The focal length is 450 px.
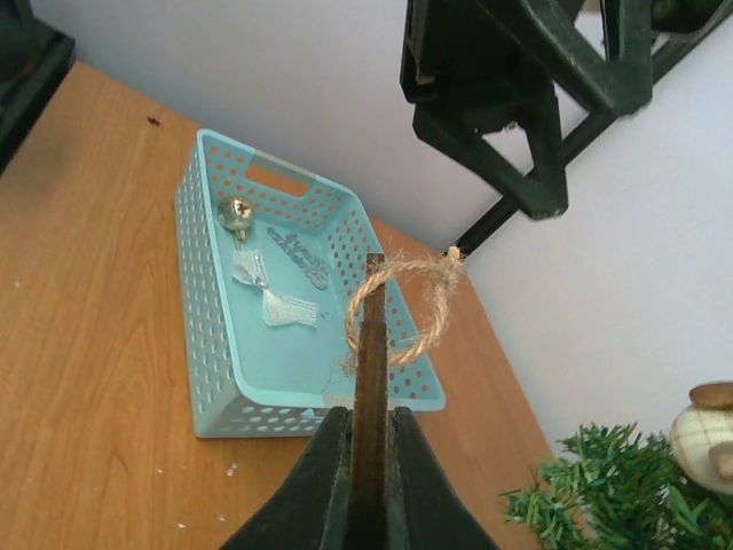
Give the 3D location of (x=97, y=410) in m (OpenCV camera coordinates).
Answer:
(-0.177, 0.091, 0.293)

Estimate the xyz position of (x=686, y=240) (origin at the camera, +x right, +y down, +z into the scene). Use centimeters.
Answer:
(44.6, -4.5, 61.6)

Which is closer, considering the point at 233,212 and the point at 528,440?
the point at 233,212

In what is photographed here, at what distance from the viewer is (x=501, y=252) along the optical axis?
866 mm

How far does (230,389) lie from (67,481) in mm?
103

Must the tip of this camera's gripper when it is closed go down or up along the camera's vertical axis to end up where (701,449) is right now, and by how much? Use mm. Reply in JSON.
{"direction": "down", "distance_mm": 40}

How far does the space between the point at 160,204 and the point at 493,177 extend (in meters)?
0.378

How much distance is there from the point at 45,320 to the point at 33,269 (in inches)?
1.80

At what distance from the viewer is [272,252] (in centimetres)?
51.6

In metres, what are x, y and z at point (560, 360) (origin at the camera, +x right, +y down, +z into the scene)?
(0.306, 0.138, 0.702)

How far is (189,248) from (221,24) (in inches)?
13.74

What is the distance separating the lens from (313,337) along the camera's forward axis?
18.42 inches

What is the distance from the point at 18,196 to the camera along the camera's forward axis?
0.358 m

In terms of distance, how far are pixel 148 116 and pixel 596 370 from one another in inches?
27.50

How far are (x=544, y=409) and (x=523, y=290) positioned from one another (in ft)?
0.683

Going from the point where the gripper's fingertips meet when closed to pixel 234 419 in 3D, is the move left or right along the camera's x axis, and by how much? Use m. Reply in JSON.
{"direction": "left", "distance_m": 0.092}

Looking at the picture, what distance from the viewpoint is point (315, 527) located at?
0.178 ft

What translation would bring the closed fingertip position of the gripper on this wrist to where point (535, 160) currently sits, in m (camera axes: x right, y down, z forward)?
(0.071, -0.080, 0.095)

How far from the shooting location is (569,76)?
12.7 centimetres

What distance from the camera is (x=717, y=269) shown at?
57.6cm

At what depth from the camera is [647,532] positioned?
24.1 centimetres

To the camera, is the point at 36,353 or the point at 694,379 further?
the point at 694,379

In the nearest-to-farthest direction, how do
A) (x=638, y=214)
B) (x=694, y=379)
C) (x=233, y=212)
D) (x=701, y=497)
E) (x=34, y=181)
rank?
(x=701, y=497) → (x=34, y=181) → (x=233, y=212) → (x=694, y=379) → (x=638, y=214)

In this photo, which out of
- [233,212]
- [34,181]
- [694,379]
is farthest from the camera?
[694,379]

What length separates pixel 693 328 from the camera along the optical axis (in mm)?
575

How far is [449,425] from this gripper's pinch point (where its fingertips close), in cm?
46.6
